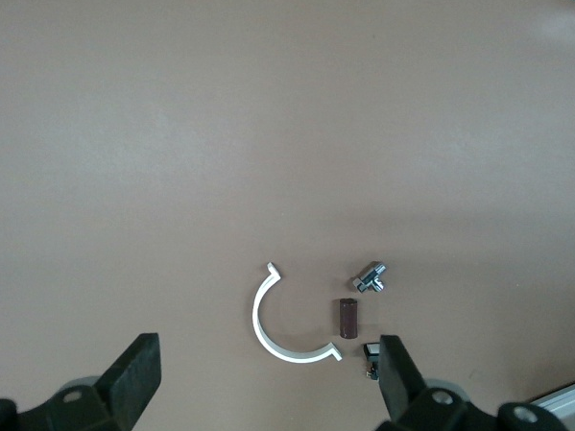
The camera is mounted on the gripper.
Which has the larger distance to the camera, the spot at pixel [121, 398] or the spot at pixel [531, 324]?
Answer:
Looks like the spot at pixel [531, 324].
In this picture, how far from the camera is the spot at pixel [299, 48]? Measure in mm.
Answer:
Looks like 586 mm.
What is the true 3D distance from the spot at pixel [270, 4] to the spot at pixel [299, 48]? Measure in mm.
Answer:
About 80 mm apart.
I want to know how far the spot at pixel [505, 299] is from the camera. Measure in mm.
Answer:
Estimated at 642 mm.
